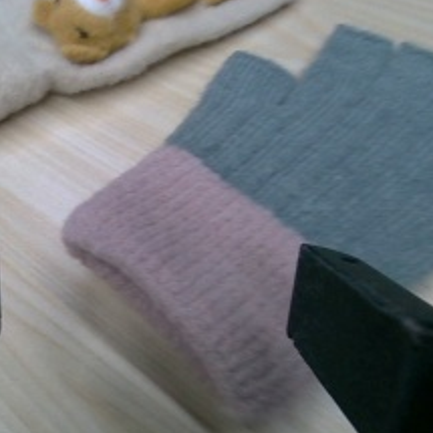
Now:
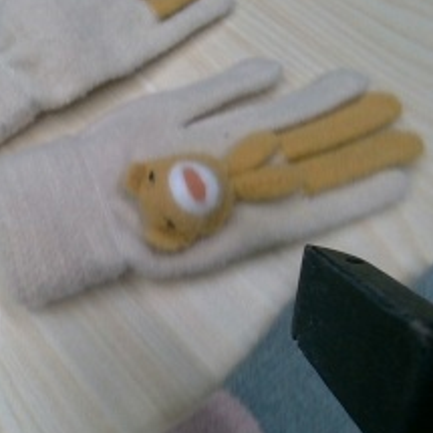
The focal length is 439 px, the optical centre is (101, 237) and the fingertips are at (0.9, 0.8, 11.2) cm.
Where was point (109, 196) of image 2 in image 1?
[22, 34]
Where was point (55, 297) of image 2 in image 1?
out of view
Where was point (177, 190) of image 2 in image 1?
out of view
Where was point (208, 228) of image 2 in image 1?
[121, 34]
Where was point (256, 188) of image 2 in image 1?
out of view
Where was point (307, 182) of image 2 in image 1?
out of view
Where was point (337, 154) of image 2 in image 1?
out of view
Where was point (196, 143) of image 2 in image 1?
out of view
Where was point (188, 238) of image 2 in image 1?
[103, 47]
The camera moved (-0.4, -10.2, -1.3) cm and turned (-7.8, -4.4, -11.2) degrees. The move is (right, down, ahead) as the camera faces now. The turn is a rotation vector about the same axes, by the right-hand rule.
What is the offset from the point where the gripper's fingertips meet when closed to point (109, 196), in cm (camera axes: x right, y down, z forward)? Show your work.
Match in image 1: (22, 34)
Lens distortion: small
Without the rotation = (22, 34) rotated by (7.8, 4.4, 11.2) degrees = (101, -51)
Disparity in y = -51 − 196 = -247 px
Pixels from centre = -51 − 237 = -288 px
Depth = (focal length × move down − pixels from centre × move ahead) / disparity = (439 × (-10.2) − (-288) × (-1.3)) / (-247) = (-4477.8 − 374.4) / (-247) = -4852.2 / (-247) = 19.6 cm
Right of the camera = (x − centre x) × depth / focal length = (109 − 101) × 19.6 / 439 = 0.4 cm
Down from the camera = (y − centre y) × depth / focal length = (196 − 237) × 19.6 / 439 = -1.8 cm
From the fingertips = (right, down, depth) − fingertips = (0.4, -1.8, 19.6) − (0.9, 0.8, 11.2) = (-0.5, -2.6, 8.4) cm
Would closing now pinch that exact spot? no
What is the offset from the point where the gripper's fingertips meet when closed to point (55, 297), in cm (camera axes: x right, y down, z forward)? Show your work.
Match in image 1: out of view, so can't triangulate
Estimated depth ≈ 18.1 cm
Right of the camera = (x − centre x) × depth / focal length = (55 − 101) × 18.1 / 439 = -1.9 cm
Down from the camera = (y − centre y) × depth / focal length = (297 − 237) × 18.1 / 439 = 2.5 cm
From the fingertips = (right, down, depth) − fingertips = (-1.9, 2.5, 18.1) − (0.9, 0.8, 11.2) = (-2.8, 1.7, 6.9) cm
Would closing now pinch that exact spot? no
